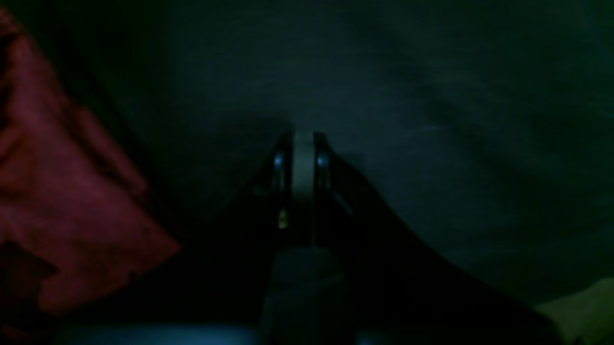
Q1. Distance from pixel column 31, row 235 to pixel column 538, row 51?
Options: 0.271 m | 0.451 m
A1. 0.271 m

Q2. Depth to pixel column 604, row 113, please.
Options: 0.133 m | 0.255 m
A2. 0.133 m

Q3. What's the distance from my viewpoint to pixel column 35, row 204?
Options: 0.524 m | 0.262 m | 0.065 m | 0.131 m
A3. 0.131 m

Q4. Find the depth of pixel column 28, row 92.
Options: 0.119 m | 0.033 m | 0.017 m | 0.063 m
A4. 0.119 m

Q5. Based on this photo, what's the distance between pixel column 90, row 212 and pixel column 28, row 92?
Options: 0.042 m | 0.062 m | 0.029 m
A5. 0.062 m

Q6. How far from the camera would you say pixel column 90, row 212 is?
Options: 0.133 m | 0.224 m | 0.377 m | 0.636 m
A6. 0.133 m

